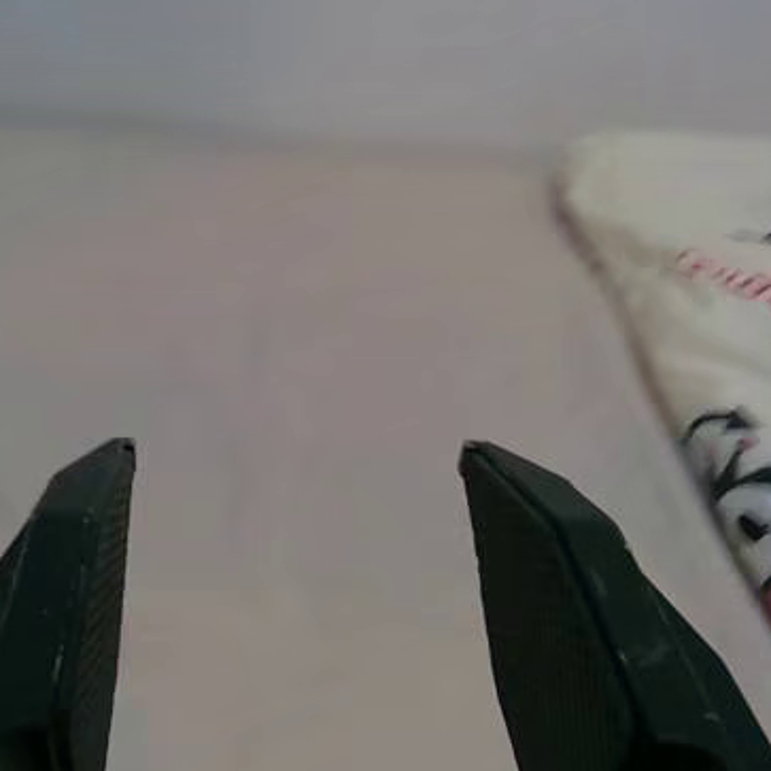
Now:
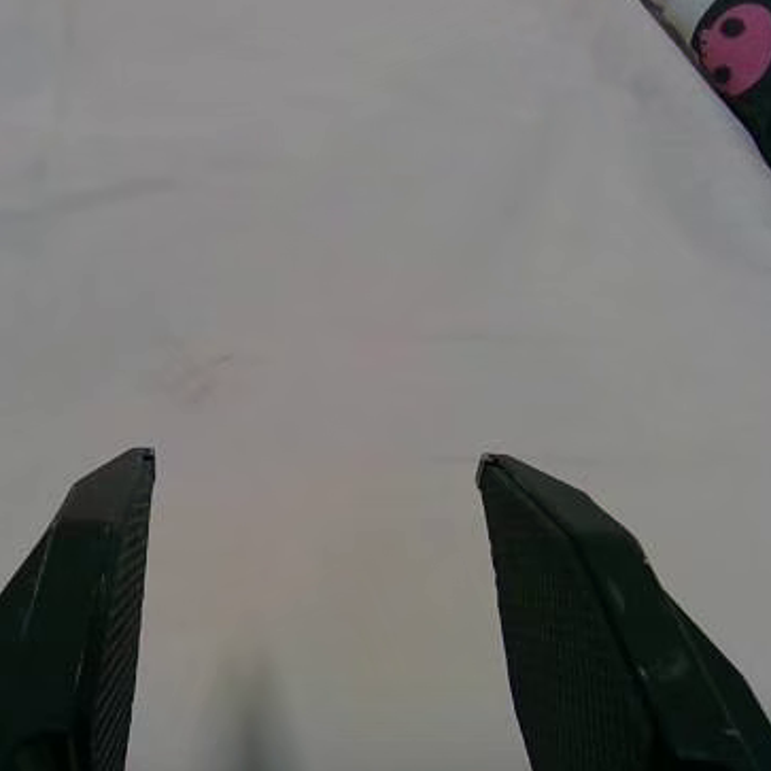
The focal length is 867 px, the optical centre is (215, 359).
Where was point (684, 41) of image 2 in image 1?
[752, 578]
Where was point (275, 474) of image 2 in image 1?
out of view
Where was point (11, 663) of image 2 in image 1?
on the gripper
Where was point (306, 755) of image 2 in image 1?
out of view
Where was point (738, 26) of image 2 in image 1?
out of view
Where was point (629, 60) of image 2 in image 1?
[709, 605]
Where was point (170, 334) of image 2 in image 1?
out of view
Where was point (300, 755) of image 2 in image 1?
out of view
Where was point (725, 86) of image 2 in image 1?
out of view
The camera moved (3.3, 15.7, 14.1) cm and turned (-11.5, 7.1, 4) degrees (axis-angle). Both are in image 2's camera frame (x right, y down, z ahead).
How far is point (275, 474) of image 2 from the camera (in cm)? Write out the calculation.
Match in image 1: out of view, so can't triangulate
Estimated depth ≈ 25.3 cm
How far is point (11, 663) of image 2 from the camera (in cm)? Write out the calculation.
Match in image 1: it moves with the camera, so can't triangulate
Estimated depth ≈ 7.0 cm
